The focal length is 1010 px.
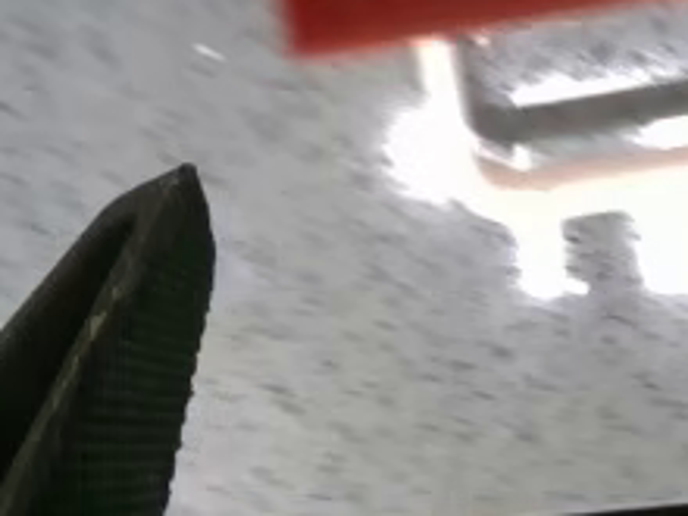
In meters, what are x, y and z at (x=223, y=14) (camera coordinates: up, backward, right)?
(0.057, -0.244, -0.027)

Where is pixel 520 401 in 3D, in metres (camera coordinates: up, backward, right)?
(-0.040, -0.280, 0.050)

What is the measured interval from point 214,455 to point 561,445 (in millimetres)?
99

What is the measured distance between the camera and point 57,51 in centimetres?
25.4

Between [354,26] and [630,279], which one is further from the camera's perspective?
[630,279]

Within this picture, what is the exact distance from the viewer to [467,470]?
29.2 centimetres

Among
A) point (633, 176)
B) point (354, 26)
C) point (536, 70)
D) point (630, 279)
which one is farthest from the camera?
point (630, 279)

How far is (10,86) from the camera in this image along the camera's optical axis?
25.9cm

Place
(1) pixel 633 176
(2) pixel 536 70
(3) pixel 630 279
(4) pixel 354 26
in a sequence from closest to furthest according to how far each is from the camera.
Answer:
(4) pixel 354 26
(1) pixel 633 176
(2) pixel 536 70
(3) pixel 630 279

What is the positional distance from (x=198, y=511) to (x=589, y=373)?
122mm

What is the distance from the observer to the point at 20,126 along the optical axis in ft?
0.863

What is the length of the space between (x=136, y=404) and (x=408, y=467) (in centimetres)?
20.3

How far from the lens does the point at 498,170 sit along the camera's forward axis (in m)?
0.233

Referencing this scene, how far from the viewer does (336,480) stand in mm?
298

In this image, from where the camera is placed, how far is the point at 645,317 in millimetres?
265

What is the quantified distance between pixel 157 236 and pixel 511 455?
0.202 metres

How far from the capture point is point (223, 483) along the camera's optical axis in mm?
302

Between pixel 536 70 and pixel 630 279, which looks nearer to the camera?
pixel 536 70

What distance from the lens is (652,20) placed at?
0.759ft

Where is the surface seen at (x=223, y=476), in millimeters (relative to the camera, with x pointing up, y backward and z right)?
(-63, -302, -33)

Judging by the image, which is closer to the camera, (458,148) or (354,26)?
(354,26)

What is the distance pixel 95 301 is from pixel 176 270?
0.014 metres

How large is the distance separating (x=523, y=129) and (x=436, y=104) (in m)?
0.042
